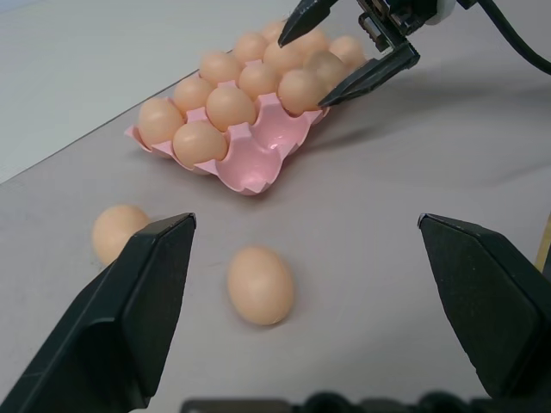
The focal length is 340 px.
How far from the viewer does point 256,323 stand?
0.189 m

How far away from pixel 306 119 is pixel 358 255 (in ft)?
0.397

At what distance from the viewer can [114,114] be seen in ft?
1.123

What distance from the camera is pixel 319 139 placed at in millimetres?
309

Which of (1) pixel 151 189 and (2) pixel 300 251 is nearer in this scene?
(2) pixel 300 251

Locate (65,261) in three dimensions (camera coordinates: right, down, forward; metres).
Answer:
(-0.147, 0.037, 0.234)

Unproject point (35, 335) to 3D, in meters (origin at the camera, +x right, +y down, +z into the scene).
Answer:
(-0.146, 0.077, 0.202)

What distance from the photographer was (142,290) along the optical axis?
64 mm

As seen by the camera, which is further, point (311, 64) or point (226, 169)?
point (311, 64)

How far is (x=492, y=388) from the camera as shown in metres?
0.070

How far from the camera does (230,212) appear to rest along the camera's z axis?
0.256 meters

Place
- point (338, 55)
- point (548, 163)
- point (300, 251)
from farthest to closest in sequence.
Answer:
point (338, 55)
point (548, 163)
point (300, 251)

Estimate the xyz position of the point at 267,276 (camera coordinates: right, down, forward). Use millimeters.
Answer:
(-5, 38, 188)

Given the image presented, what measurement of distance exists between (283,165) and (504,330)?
23.5 cm

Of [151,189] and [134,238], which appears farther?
[151,189]

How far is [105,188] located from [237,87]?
0.144 meters

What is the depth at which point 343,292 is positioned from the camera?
21.1 centimetres

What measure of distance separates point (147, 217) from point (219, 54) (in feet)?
0.594

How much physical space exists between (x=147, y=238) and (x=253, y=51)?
313mm

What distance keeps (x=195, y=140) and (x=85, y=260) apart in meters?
0.114

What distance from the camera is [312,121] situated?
0.275m

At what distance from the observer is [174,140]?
254 mm

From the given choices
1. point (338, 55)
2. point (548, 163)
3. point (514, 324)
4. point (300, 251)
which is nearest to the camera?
point (514, 324)
